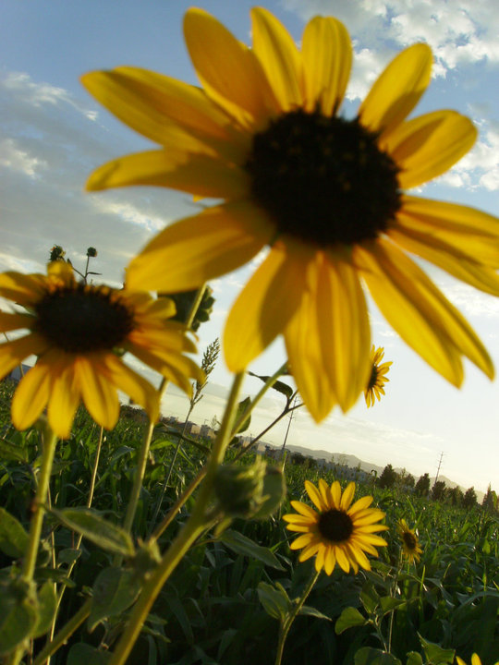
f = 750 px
[request] Looking at the yellow petal near (173,173), how wide is it? Report lengths in m. Round it.
[reply] Roughly 0.01 m.
[request] What does the dark brown flower center near (323,179) measure across? Report lengths in m. Round it.
[reply] I'd put it at 0.04 m.
[request] How long is the yellow petal near (173,173), as best you can tell? Report lengths in m. Round it.
[reply] around 0.03 m
[request] Guess how far the dark brown flower center near (323,179) is from the lens. Report lengths in m. Round it.
[reply] Maybe 0.17 m.
